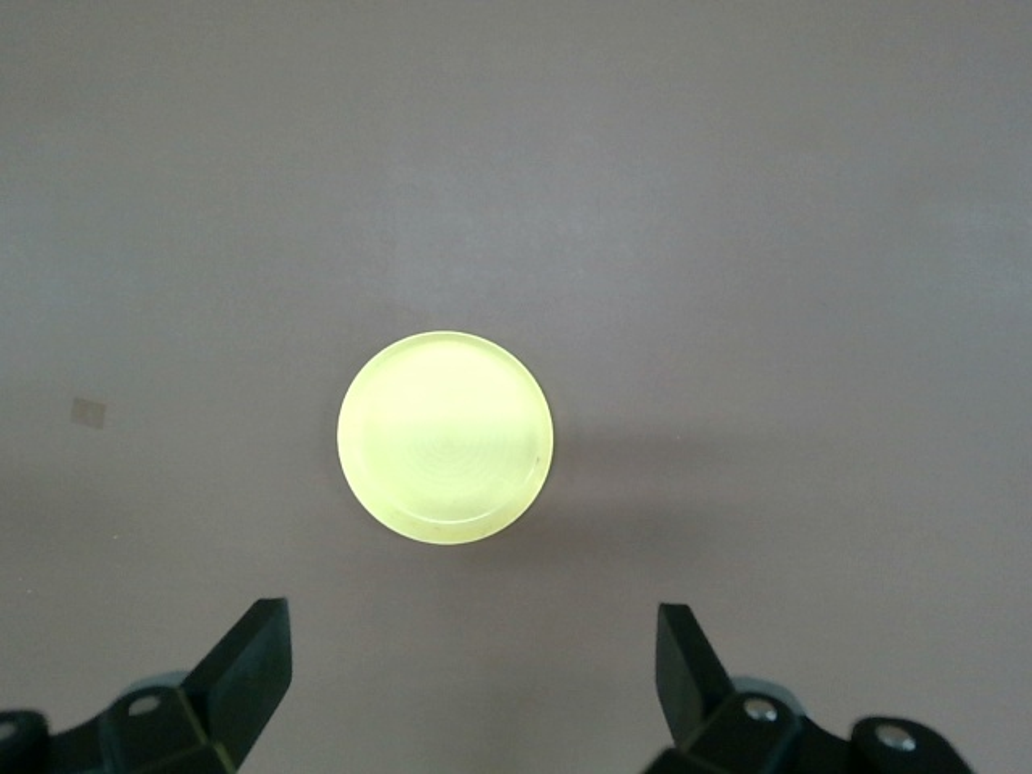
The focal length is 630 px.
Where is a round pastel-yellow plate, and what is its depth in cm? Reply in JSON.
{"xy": [447, 437], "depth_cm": 55.2}
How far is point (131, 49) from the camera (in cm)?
52.6
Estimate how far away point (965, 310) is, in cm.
53.5
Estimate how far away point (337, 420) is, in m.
0.554
